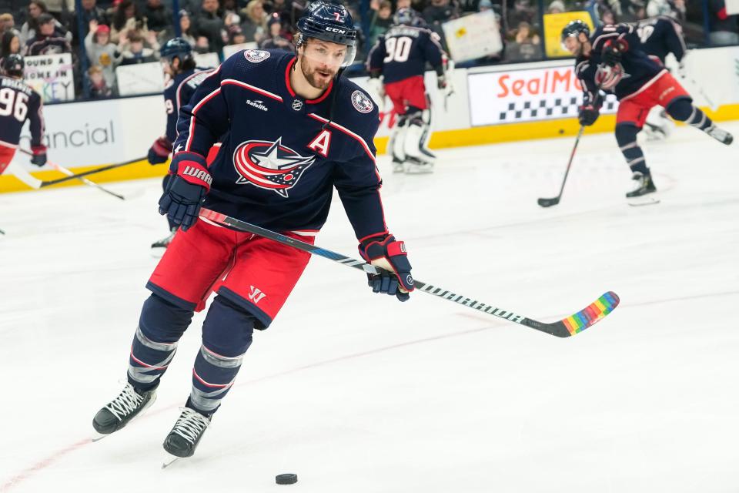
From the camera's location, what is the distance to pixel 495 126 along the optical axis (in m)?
19.5

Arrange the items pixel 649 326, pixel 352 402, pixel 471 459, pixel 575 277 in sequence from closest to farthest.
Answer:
pixel 471 459 < pixel 352 402 < pixel 649 326 < pixel 575 277

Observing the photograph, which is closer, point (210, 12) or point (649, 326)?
point (649, 326)

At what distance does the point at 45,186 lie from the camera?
15.7m

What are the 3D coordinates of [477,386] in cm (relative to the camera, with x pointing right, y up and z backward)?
(31, -40, -594)

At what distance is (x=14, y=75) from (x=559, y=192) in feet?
11.6

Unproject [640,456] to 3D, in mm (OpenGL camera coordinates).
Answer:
(614, -475, -4707)

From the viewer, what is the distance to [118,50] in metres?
17.5

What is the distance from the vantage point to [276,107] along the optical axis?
4762mm

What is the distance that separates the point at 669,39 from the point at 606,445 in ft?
35.9

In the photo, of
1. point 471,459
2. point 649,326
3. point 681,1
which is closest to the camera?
point 471,459

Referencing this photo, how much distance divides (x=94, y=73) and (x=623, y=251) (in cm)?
840

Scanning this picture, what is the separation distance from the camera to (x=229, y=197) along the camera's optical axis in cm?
504

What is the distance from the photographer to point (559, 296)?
8.17 metres

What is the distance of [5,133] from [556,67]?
7.41 metres

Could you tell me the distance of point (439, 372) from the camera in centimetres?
627

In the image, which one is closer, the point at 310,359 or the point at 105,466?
the point at 105,466

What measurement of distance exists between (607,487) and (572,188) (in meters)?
9.49

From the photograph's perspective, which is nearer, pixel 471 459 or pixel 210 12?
pixel 471 459

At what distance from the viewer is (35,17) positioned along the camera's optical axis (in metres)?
17.0

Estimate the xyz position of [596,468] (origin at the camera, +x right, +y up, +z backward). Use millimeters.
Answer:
(502, -490, -4594)

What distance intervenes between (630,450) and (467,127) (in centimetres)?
1462

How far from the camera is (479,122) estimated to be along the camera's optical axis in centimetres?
1936
